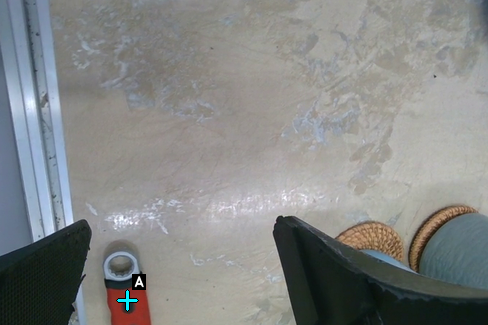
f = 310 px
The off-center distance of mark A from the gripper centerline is 6.2 cm left.
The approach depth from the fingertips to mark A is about 2.2 cm.
